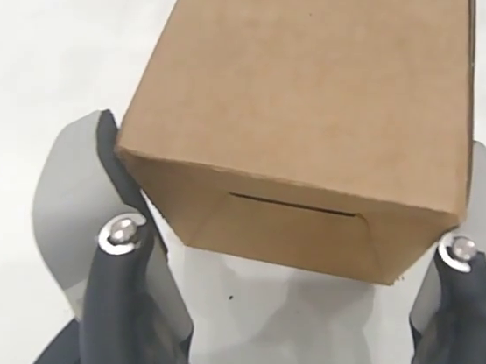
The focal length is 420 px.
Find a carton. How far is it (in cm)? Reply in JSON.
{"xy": [308, 95], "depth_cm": 9.5}
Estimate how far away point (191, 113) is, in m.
0.091
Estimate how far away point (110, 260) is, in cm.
7.9
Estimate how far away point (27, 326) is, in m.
0.147
